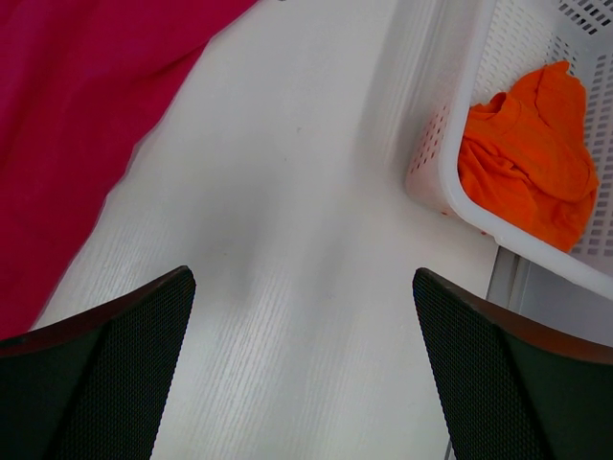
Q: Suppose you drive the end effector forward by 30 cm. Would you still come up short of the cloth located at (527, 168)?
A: No.
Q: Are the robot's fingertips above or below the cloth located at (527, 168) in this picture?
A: In the picture, the robot's fingertips are below the cloth located at (527, 168).
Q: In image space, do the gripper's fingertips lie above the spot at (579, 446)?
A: Yes.
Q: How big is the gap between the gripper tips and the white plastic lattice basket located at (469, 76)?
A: Estimated at 193 mm.
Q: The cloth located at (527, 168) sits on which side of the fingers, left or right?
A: I'd say right.
